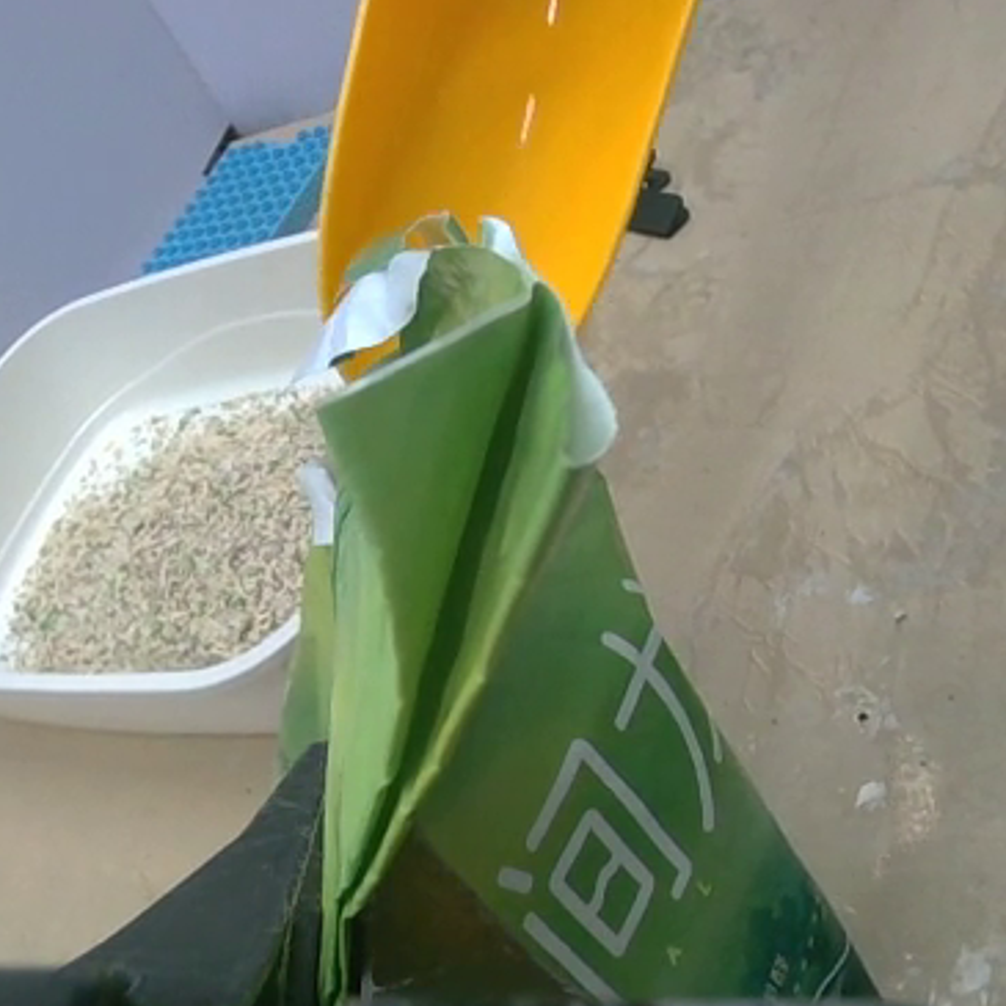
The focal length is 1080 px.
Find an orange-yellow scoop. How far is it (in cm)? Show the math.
Location: (514, 50)
Endpoints: (346, 83), (648, 146)
Apparent size = sqrt((648 - 346)^2 + (146 - 83)^2) = 309 px
Physical size ≈ 6.0 cm
Depth = focal length * physical size / apparent size = 1080 * 6.0 / 309 = 21.0 cm
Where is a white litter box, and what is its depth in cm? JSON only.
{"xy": [202, 334], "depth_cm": 64.8}
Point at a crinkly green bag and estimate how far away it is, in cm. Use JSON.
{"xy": [544, 817], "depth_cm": 16.5}
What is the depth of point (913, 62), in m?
0.54
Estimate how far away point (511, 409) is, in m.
0.09
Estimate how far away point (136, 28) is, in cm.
87.5
